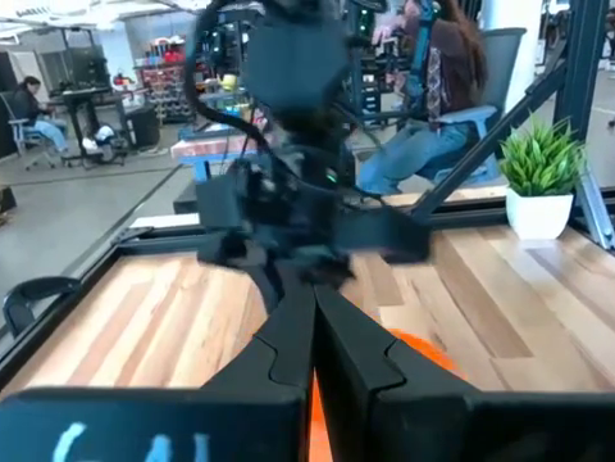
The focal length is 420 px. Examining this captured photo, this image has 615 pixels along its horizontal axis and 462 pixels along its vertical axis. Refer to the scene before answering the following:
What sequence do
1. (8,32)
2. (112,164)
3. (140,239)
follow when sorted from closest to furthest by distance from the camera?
(140,239)
(8,32)
(112,164)

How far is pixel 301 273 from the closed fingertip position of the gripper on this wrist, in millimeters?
178

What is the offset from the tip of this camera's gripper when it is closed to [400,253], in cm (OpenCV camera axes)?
(5.2, -0.6, 14.4)

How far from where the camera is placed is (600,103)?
13.283ft

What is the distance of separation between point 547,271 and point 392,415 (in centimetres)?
55.9

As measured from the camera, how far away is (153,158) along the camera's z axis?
5.129 meters

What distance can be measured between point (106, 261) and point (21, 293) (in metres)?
0.152

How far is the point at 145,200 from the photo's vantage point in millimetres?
3769

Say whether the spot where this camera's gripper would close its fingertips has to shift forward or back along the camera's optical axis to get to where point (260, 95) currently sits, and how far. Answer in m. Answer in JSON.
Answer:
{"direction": "forward", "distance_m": 0.143}

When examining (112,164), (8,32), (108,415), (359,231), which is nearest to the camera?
(108,415)

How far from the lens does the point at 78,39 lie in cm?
435.1

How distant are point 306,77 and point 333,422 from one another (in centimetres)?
21.4

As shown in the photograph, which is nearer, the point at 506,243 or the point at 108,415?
the point at 108,415

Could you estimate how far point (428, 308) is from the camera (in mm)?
485

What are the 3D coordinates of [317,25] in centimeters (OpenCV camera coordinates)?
(0.5, -12.5, 25.2)

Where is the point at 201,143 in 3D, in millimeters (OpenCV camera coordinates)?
(-443, -366, 1707)

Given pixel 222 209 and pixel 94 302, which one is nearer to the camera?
pixel 222 209

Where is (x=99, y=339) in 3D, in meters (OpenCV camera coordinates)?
(-0.255, 0.132, 0.488)

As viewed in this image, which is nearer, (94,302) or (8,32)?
(94,302)

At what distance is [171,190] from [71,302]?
11.430 ft

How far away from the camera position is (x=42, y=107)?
4442mm

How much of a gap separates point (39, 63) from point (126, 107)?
3.208ft

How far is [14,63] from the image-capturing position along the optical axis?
13.972ft

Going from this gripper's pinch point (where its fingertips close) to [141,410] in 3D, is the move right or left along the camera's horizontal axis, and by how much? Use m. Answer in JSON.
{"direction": "left", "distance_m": 0.017}

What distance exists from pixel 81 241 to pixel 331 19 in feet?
10.893

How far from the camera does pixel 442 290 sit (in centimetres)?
51.9

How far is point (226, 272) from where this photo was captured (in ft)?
2.020
